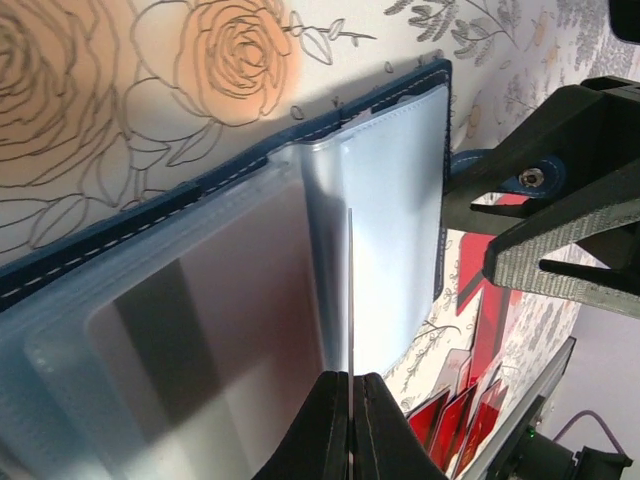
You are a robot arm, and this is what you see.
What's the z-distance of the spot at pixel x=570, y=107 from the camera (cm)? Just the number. 15.8
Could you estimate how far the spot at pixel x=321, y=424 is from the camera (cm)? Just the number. 6.8
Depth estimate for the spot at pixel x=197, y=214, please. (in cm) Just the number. 8.5
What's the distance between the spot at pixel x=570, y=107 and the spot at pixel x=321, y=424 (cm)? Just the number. 15.3
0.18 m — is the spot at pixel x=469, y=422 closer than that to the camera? no
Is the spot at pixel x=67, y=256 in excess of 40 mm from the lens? yes
